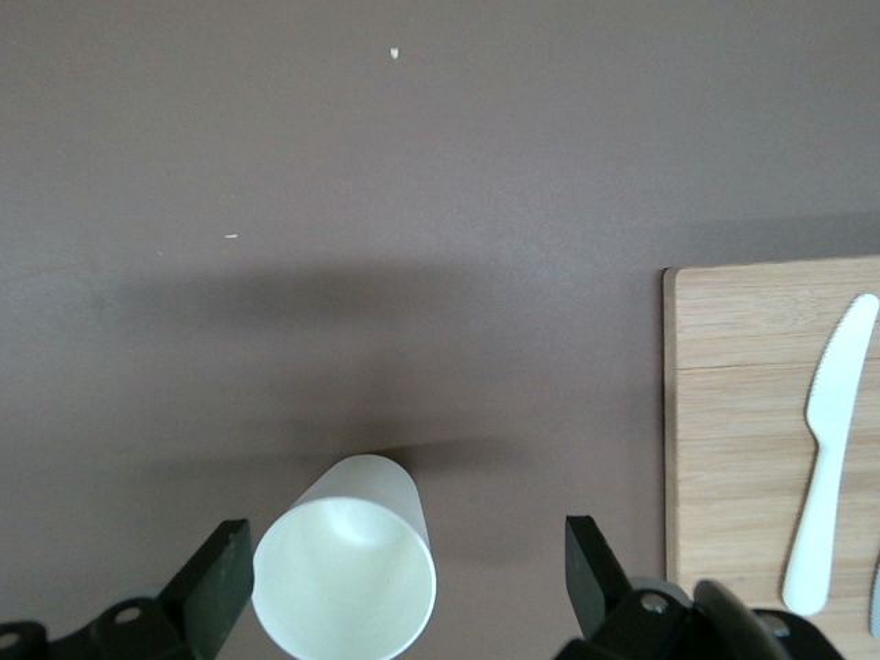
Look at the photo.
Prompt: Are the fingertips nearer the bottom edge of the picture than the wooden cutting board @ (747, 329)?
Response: Yep

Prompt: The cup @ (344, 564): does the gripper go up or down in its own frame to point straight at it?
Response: Down

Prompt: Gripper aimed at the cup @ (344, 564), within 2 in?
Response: Nope

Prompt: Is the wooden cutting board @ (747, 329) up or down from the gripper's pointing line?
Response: Up

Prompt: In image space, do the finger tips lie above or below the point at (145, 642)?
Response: Above

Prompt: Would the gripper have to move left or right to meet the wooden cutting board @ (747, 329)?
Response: Right

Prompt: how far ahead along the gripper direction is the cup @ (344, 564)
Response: 10.6 cm

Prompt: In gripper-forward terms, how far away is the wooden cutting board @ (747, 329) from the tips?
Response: 11.0 cm

